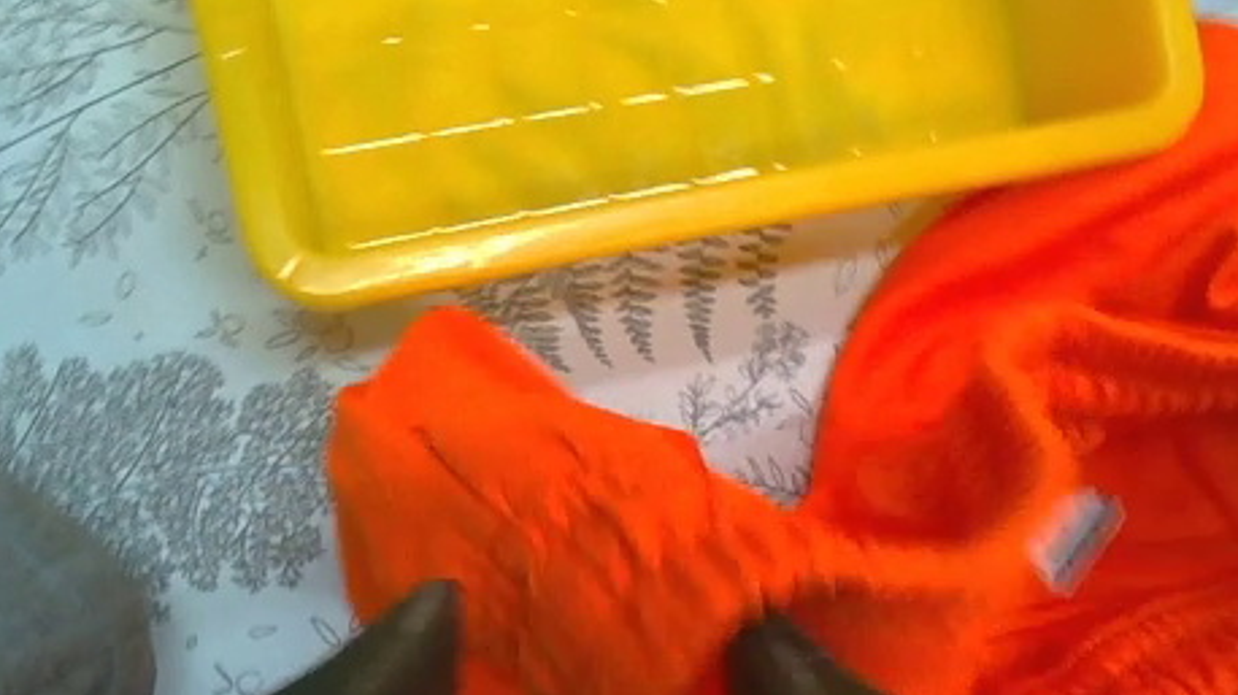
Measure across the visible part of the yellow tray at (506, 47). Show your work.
Real size ≈ 24.6 cm
Edge pixels: (212, 64), (1198, 64)
Apparent size = 1198 − 212 = 986 px
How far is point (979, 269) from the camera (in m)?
0.302
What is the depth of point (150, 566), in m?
0.293
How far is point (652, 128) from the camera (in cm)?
31.1
